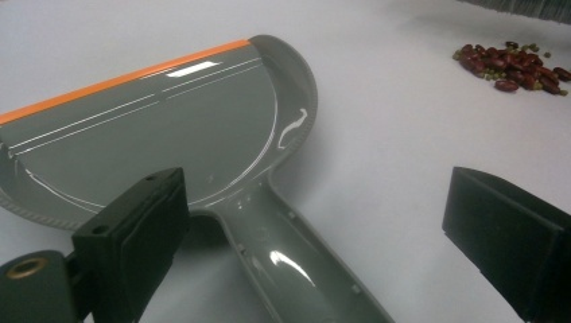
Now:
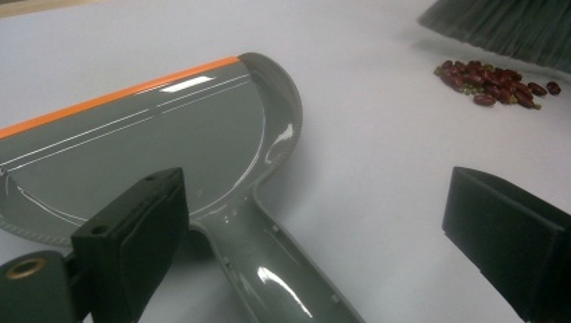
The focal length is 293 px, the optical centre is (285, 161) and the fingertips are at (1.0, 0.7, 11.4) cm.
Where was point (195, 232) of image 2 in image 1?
[207, 218]
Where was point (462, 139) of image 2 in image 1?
[482, 126]
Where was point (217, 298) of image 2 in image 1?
[232, 285]
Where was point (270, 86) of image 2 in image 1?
[281, 71]
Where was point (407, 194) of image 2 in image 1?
[425, 183]
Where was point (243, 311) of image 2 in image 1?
[258, 299]
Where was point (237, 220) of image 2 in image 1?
[251, 205]
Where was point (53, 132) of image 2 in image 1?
[58, 116]
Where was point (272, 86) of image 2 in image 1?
[284, 71]
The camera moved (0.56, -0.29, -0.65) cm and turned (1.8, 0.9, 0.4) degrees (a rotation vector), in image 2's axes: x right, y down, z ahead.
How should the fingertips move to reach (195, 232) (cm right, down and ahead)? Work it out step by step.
Same point in image 1: (207, 218)
Lens distortion: small
With the camera's turn undone = (207, 218) rotated by (-1.8, -0.9, -0.4) degrees = (202, 228)
Disparity in x = 202 − 195 = 7 px, too small to triangulate
Depth by eye ≈ 15.0 cm
Right of the camera = (x − centre x) × depth / focal length = (195 − 285) × 15.0 / 293 = -4.6 cm
Down from the camera = (y − centre y) × depth / focal length = (232 − 161) × 15.0 / 293 = 3.6 cm
Offset = (right, down, depth) − fingertips = (-4.6, 3.6, 15.0) − (1.0, 0.7, 11.4) = (-5.6, 2.9, 3.6) cm
If I closed now, would that point be between the fingertips? no
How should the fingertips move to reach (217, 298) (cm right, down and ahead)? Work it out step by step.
Same point in image 1: (232, 285)
Lens distortion: small
With the camera's turn undone = (232, 285) rotated by (-1.8, -0.9, -0.4) degrees = (227, 297)
Disparity in x = 227 − 217 = 10 px
Pixels from centre = 227 − 285 = -58 px
Depth = (focal length × move right − pixels from centre × move ahead) / disparity = (293 × 0.56 − (-58) × (-0.65)) / 10 = (164.08 − 37.7) / 10 = 126.38 / 10 = 12.6 cm
Right of the camera = (x − centre x) × depth / focal length = (217 − 285) × 12.6 / 293 = -2.9 cm
Down from the camera = (y − centre y) × depth / focal length = (298 − 161) × 12.6 / 293 = 5.9 cm
Offset = (right, down, depth) − fingertips = (-2.9, 5.9, 12.6) − (1.0, 0.7, 11.4) = (-3.9, 5.2, 1.2) cm
If I closed now, would that point be between the fingertips? no
